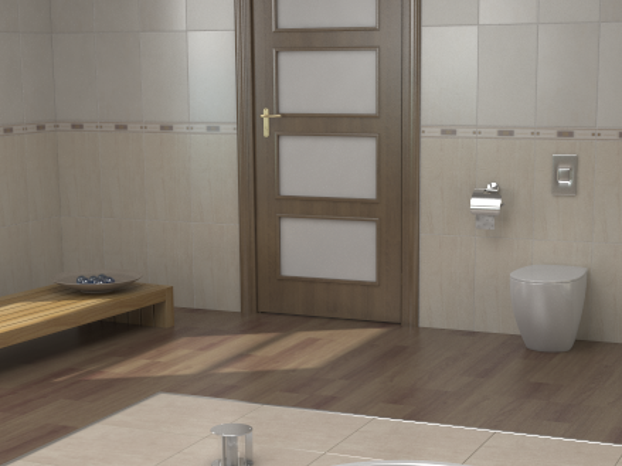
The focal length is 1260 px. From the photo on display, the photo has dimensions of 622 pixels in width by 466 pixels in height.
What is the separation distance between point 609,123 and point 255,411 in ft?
7.71

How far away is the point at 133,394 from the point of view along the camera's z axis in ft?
17.7

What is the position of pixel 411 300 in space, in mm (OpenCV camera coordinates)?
(536, 364, 6688)

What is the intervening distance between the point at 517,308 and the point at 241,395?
4.88 feet

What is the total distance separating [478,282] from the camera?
6.54 metres

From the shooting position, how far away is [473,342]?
6.33 meters

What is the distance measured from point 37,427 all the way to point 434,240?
252 centimetres

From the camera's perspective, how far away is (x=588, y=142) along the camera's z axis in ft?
20.4

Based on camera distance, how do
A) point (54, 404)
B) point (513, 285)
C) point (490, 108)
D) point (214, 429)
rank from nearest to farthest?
1. point (214, 429)
2. point (54, 404)
3. point (513, 285)
4. point (490, 108)

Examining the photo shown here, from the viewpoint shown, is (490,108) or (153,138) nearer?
(490,108)

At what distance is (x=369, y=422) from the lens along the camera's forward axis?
4.93 metres

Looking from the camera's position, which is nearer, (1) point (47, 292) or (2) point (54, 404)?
(2) point (54, 404)

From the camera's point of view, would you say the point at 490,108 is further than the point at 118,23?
No

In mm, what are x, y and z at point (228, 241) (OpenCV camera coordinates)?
(-465, 50, 7122)

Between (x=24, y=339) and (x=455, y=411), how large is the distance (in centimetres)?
204

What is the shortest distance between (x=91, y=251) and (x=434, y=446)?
3465 millimetres

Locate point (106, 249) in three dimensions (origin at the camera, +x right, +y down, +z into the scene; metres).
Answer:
(-1.21, 0.10, 7.47)

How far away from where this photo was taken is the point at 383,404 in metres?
5.19

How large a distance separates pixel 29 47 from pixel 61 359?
81.9 inches

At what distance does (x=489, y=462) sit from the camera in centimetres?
442

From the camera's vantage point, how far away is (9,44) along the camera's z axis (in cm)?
708

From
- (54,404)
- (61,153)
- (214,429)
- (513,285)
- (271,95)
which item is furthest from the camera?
(61,153)

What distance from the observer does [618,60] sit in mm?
6105
